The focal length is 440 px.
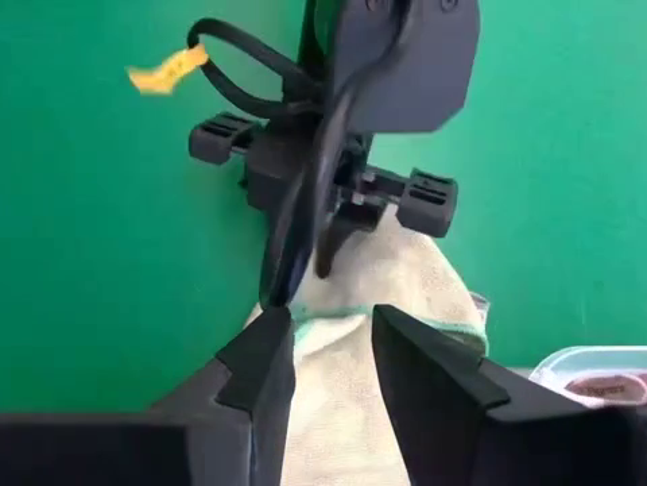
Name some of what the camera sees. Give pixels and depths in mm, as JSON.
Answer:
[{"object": "towel", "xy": [401, 292], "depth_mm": 315}]

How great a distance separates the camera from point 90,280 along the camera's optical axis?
12.83 inches

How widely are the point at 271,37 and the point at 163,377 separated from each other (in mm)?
300

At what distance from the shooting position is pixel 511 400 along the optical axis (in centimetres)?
6.2

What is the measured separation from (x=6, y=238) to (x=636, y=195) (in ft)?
1.719

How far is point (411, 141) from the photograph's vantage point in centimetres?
37.9

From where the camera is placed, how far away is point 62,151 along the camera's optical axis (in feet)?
1.143

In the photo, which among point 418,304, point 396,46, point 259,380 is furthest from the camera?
point 418,304

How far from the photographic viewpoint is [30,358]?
312mm

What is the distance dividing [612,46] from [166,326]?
463 mm

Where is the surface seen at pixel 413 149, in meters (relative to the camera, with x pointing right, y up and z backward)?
(0.075, 0.080, -0.378)

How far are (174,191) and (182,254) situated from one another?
0.054 m

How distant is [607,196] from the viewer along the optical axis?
0.385 meters

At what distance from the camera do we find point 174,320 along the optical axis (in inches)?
12.74

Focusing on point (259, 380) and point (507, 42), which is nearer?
point (259, 380)

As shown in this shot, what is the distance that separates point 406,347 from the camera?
84 mm

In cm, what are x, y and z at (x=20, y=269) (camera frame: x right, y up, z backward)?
(-23.7, -2.1, -32.4)

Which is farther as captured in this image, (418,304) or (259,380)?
(418,304)
